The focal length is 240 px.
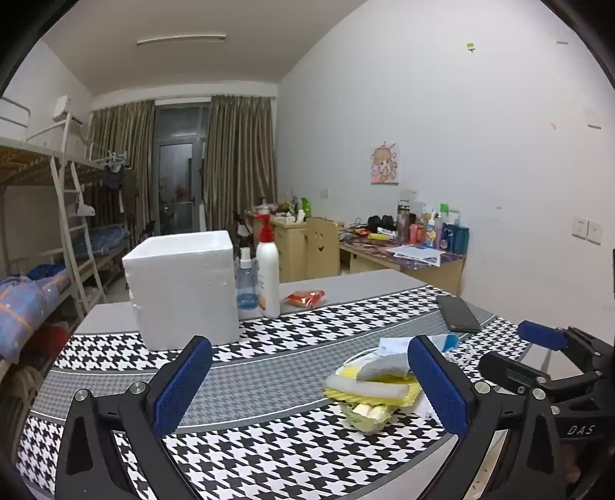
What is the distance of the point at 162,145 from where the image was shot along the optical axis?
2930mm

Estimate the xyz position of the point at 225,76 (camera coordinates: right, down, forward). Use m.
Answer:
(-1.365, -3.100, 2.717)

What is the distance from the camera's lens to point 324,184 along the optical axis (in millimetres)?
2388

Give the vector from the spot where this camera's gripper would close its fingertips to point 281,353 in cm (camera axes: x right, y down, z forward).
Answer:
(-4.2, 9.7, 21.5)

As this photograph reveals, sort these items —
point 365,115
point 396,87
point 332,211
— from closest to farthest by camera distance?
point 396,87, point 365,115, point 332,211

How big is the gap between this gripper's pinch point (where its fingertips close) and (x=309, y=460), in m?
0.157

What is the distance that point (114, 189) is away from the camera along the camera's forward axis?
2.545m

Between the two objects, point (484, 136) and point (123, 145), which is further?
point (123, 145)

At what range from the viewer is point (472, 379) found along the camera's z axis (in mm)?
259

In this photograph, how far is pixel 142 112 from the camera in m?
2.414

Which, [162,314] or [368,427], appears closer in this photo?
[368,427]

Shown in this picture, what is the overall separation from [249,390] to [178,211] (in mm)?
3876

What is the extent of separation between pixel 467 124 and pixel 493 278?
0.842m

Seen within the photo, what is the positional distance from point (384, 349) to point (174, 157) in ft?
13.376

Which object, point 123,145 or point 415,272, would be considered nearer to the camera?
point 415,272

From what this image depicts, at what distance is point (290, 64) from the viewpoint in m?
2.603

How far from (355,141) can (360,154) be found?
15.5 cm

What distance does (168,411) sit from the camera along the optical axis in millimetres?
61

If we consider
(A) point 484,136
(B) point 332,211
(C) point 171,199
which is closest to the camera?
(A) point 484,136

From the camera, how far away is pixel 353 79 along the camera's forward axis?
5.351 ft

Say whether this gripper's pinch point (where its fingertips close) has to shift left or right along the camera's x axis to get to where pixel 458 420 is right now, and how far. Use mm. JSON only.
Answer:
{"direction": "right", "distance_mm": 51}

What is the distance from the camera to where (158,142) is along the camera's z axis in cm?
286.0

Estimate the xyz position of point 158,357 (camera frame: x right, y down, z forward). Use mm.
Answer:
(-239, 141, 301)

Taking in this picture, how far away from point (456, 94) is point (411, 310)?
1.320 meters

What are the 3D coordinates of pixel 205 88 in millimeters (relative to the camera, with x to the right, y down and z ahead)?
(-1703, -2943, 2771)

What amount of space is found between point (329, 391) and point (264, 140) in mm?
4020

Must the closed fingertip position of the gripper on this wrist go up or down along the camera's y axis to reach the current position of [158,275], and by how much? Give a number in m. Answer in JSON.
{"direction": "up", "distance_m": 0.024}
